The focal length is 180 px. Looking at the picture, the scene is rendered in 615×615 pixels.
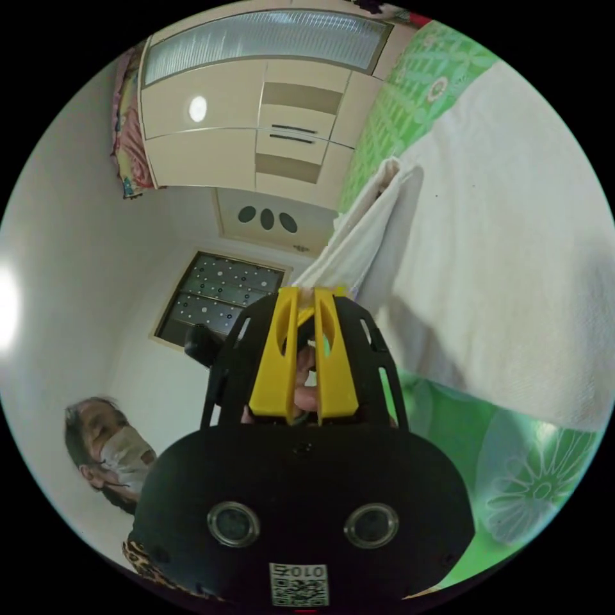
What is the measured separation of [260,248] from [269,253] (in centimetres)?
16.2

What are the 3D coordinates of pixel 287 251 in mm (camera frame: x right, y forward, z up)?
(-299, 2601, 949)

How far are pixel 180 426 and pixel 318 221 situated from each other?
293.5cm

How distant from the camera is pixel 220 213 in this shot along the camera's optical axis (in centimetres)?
202.4

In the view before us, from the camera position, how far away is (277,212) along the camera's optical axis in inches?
78.44

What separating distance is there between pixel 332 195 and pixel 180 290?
2.347 m

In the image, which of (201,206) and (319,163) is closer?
(319,163)

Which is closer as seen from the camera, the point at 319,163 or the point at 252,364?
the point at 252,364

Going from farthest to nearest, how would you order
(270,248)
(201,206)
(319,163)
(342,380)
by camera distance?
(270,248), (201,206), (319,163), (342,380)

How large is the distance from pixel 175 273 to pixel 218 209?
3.787ft

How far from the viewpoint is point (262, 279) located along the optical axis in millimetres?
2482

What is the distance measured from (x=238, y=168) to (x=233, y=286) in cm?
164.1

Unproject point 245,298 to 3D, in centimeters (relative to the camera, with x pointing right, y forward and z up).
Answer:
(-84.0, 232.3, 20.4)

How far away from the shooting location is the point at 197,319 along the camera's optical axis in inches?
81.39

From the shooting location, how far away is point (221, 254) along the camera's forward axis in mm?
2523

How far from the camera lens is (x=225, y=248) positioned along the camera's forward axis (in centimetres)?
252.9

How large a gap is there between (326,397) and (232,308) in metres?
2.394

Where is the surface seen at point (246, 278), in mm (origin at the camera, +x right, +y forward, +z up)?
(-877, 2457, 513)

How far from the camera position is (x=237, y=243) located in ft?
8.266

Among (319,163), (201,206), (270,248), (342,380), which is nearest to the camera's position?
(342,380)

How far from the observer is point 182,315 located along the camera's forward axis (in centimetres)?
205.6

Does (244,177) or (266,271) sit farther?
(266,271)

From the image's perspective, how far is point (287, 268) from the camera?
2.552 meters
